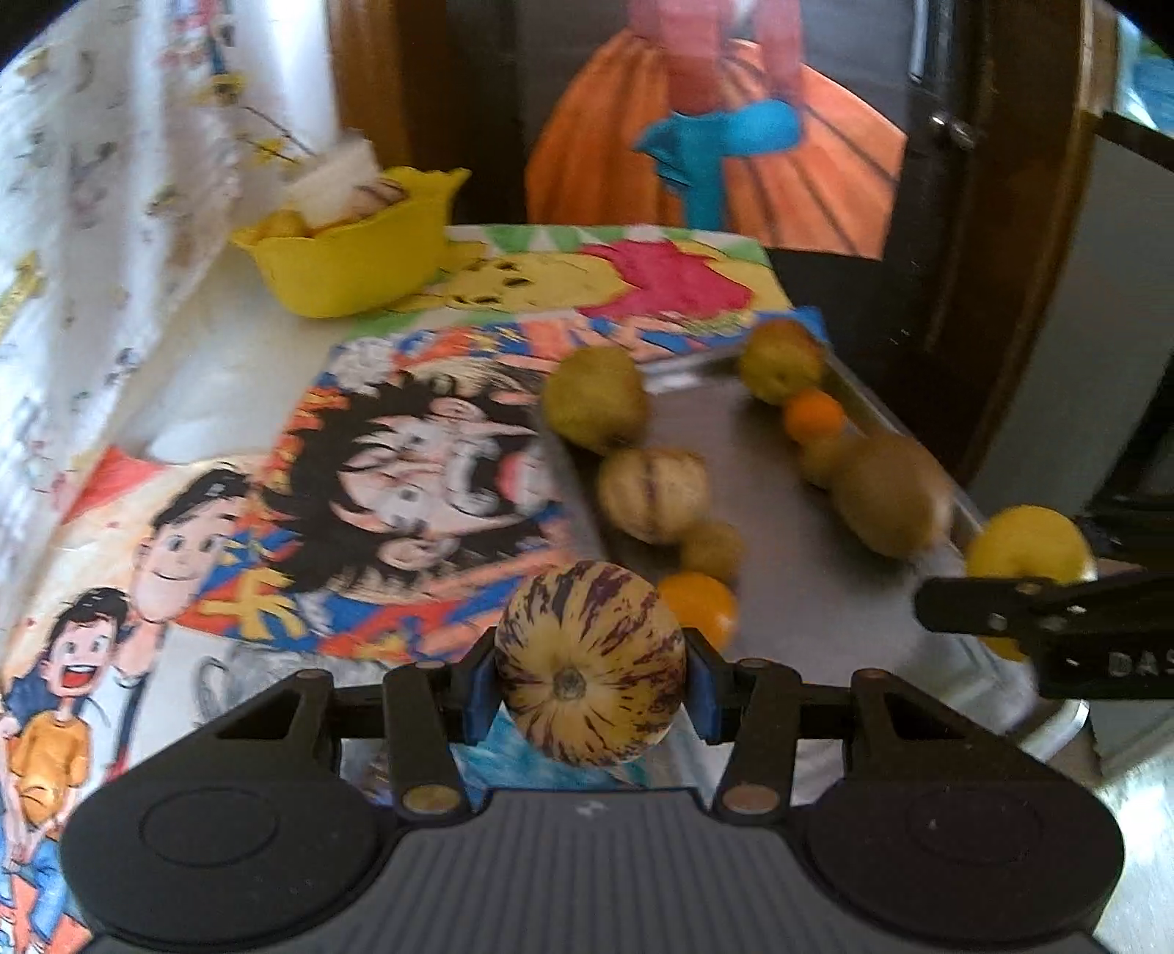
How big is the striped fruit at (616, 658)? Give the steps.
True size ~ 4.3 cm
Edges: (502, 683), (685, 643)
Size in pixels = sqrt((685 - 502)**2 + (683 - 643)**2) = 187 px
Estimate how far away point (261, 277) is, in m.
0.447
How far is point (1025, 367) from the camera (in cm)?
59.1
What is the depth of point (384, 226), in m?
0.355
